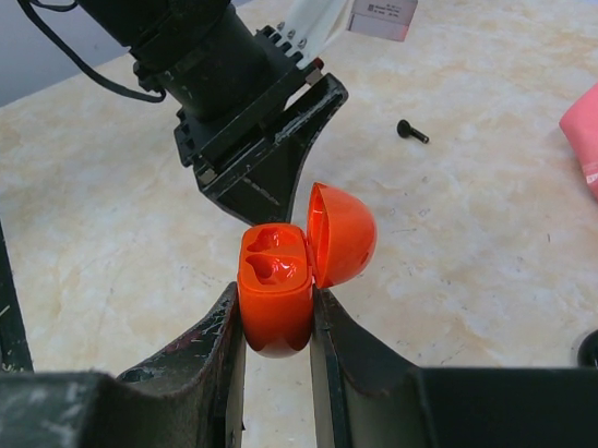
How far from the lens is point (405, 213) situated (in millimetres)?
349

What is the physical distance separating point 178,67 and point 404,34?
0.418 feet

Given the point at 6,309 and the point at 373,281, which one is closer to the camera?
the point at 373,281

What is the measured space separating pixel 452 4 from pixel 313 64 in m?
0.455

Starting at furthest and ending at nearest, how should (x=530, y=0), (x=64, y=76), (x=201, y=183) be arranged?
(x=64, y=76) > (x=530, y=0) > (x=201, y=183)

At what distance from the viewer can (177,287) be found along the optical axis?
33.2cm

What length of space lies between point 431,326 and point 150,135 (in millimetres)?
359

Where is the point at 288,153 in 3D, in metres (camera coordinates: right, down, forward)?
(-0.006, -0.042, 0.258)

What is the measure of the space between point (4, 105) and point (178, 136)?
0.538m

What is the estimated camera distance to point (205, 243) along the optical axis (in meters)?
0.357

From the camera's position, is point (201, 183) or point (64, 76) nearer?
point (201, 183)

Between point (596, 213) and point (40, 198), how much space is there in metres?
0.500

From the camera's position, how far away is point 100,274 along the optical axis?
13.87 inches

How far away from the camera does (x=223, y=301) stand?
125 mm

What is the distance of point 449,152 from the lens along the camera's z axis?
38.8 centimetres

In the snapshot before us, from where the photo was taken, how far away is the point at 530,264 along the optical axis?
0.301 metres

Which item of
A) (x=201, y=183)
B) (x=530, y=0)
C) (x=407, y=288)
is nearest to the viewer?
(x=201, y=183)

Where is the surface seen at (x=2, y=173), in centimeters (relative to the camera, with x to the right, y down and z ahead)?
(-33.0, -5.6, 47.0)

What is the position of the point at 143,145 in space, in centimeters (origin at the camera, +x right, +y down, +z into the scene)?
(-16.9, -8.5, 46.4)

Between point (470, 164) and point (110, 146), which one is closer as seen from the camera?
point (470, 164)

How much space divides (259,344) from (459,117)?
37.3cm

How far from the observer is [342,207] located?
0.118m

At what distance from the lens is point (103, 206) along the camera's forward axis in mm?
408
